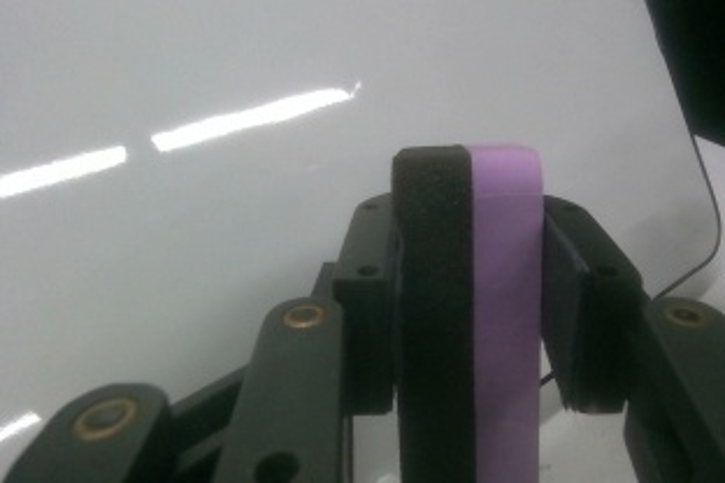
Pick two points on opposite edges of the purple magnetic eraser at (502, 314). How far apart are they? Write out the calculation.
Real size ≈ 1.3 cm
Endpoints: (474, 315), (539, 313)
Apparent size = √((539 - 474)² + (315 - 313)²) = 65 px
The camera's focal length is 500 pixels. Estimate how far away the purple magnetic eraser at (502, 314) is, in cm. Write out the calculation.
Depth = focal length · real size / apparent size = 500 · 1.3 / 65 = 10.0 cm
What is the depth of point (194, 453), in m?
0.06
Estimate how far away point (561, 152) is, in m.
0.26
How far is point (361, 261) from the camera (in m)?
0.08
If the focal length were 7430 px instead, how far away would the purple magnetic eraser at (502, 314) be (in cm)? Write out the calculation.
Depth = focal length · real size / apparent size = 7430 · 1.3 / 65 = 148.6 cm
